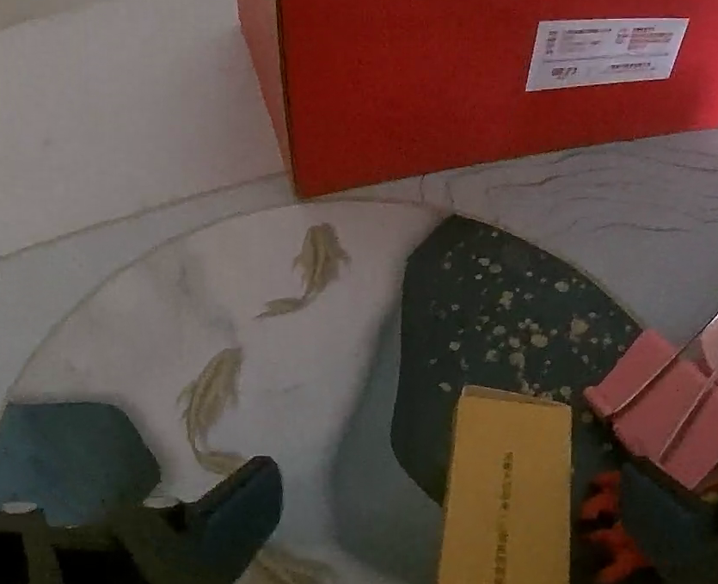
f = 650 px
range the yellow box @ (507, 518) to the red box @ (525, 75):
177 millimeters
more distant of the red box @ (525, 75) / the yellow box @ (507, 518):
the red box
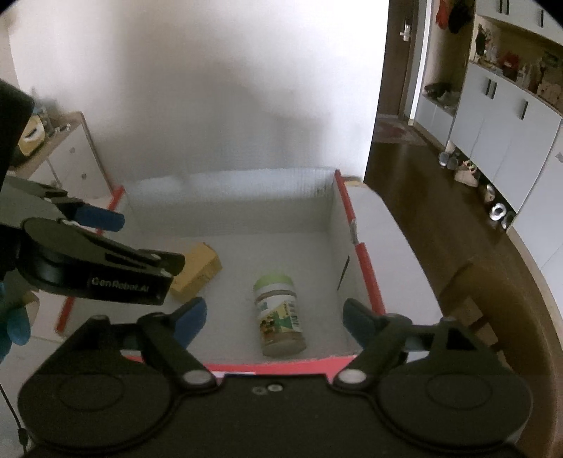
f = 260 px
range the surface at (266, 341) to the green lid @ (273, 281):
61 millimeters
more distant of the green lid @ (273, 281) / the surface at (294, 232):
the surface at (294, 232)
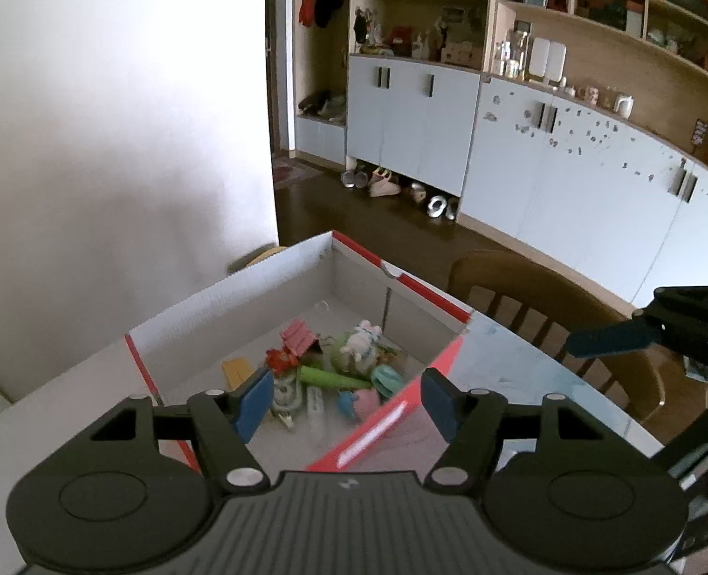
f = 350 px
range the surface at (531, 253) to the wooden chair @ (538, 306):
1482 millimeters
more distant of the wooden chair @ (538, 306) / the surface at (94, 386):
the wooden chair @ (538, 306)
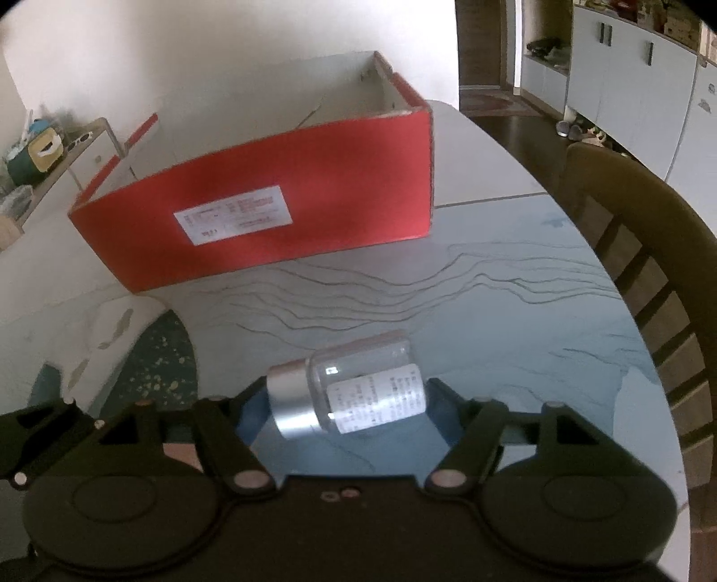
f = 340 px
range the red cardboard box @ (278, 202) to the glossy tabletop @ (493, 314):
154 millimeters
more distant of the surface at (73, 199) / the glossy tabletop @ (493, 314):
the surface at (73, 199)
